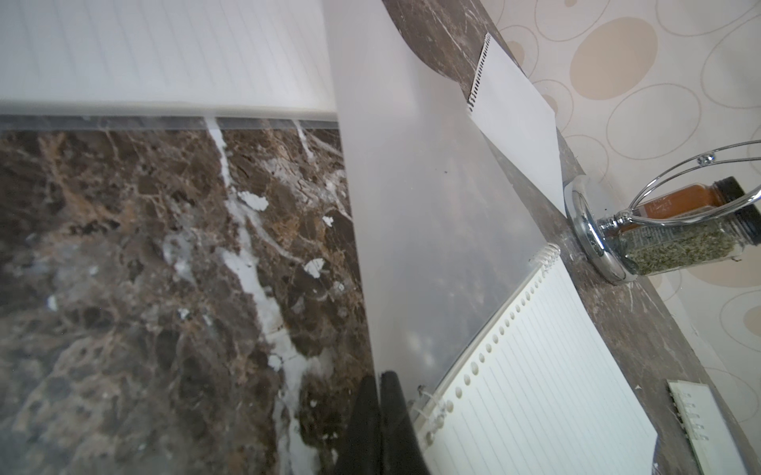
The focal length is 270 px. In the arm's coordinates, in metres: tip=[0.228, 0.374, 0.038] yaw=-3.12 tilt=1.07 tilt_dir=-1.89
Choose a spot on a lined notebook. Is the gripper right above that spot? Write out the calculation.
Lined notebook: at (535, 406)
Spot straight below the gripper: (349, 388)
Gap right in the picture ≈ 0.124 m
Gap up in the picture ≈ -0.008 m
Picture right, in the arm's axes = (cos(yaw), sin(yaw)) = (cos(-3.12), sin(-3.12)) = (-1.000, -0.022)
Picture up, in the arm's axes = (-sin(yaw), cos(yaw)) = (0.022, -1.000)
Move = gap right · picture right + gap up · picture up = 0.124 · (-1.000, -0.022) + (-0.008) · (0.022, -1.000) = (-0.124, 0.005) m
New position = tip + move = (0.228, 0.374) + (-0.124, 0.005) = (0.104, 0.379) m
Distance to move = √((-0.124)² + 0.005²) = 0.124 m
Lined up (within 0.02 m)? 0.124 ≥ 0.02, so no
